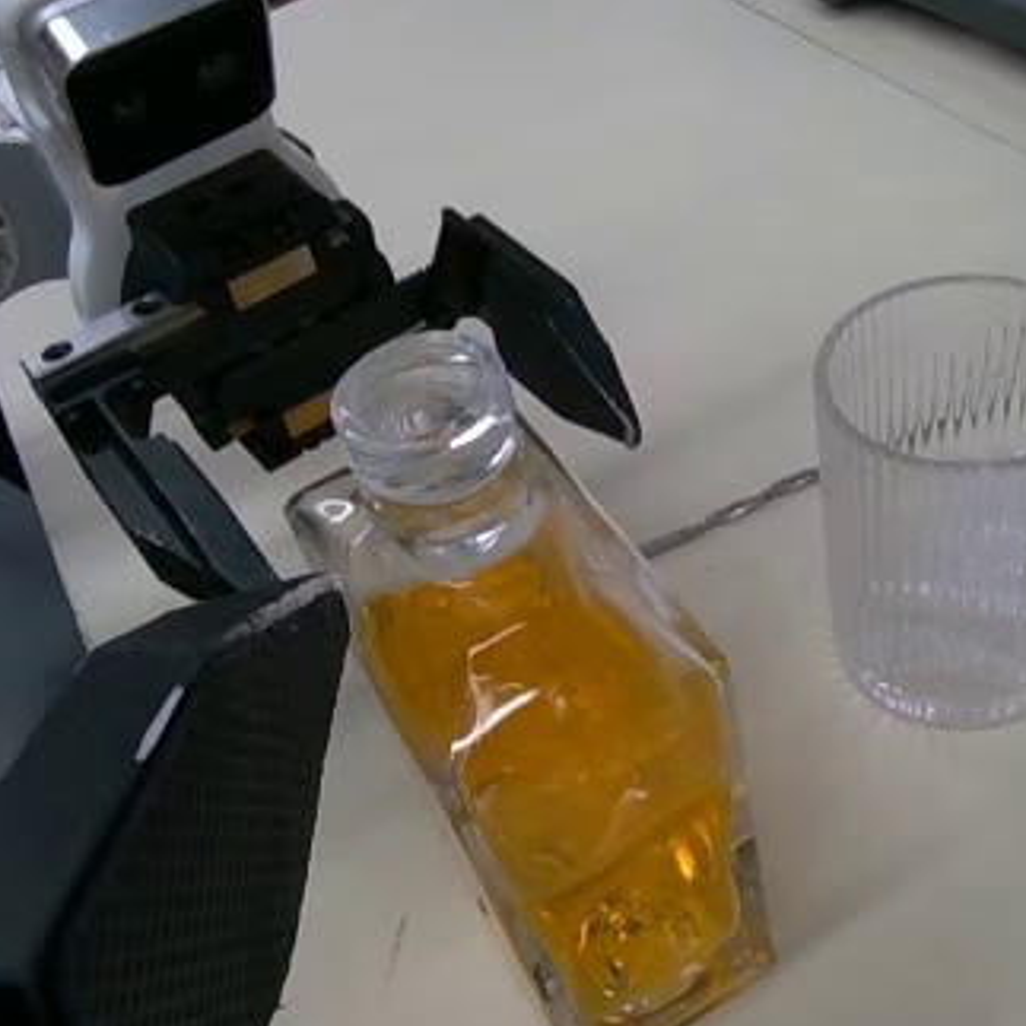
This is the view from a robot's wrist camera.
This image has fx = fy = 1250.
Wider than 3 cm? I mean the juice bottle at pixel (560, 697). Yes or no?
Yes
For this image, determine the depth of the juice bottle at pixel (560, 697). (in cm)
20.4
